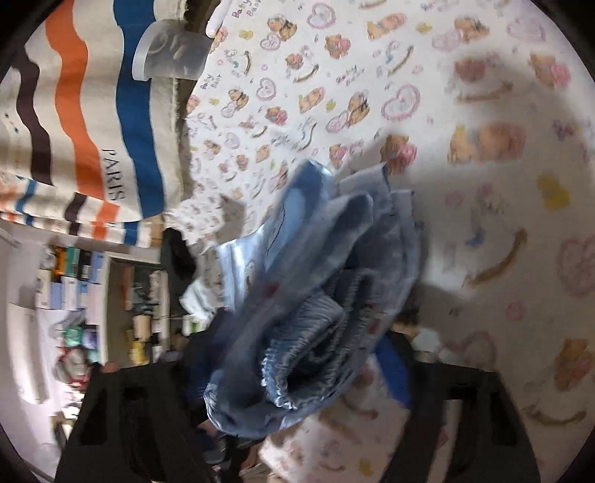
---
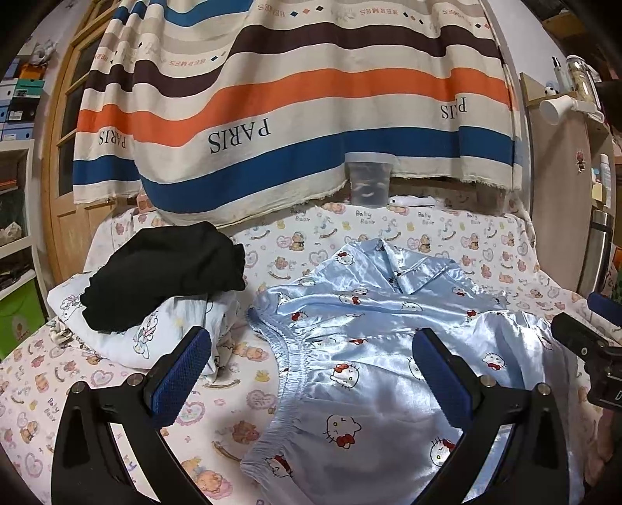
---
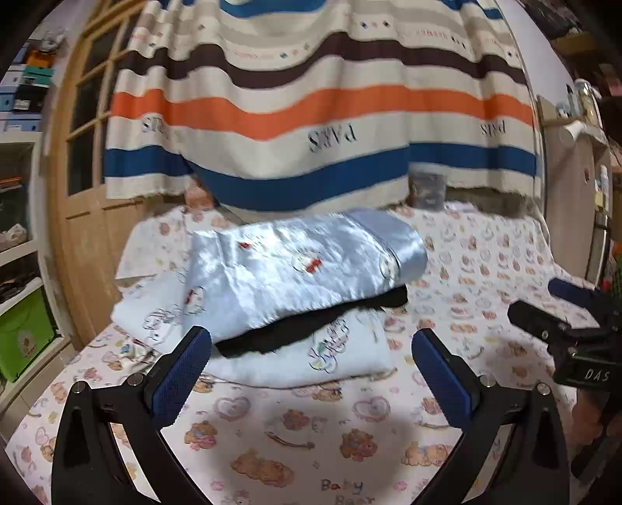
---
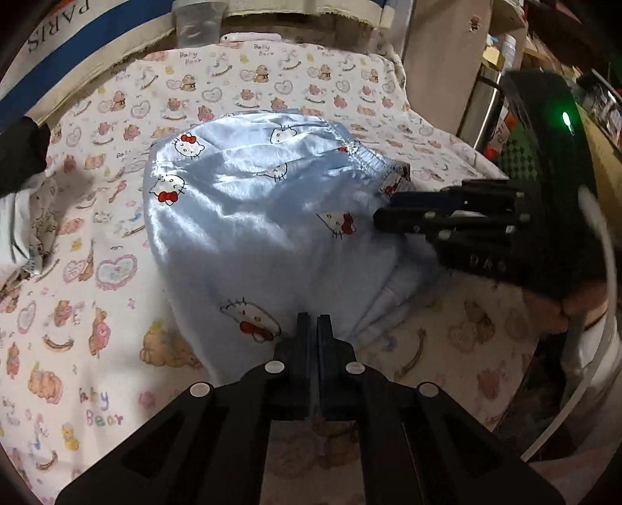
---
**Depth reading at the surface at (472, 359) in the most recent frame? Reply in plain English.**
The surface at (472, 359) in the most recent frame sits about 123 mm away.

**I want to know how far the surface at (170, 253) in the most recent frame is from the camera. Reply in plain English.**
Estimated at 120 mm.

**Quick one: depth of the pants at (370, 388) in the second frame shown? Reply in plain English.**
That's 183 mm.

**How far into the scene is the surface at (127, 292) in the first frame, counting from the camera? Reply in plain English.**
The surface at (127, 292) in the first frame sits about 1250 mm away.

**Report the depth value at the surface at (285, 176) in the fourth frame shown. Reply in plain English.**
Estimated at 174 mm.

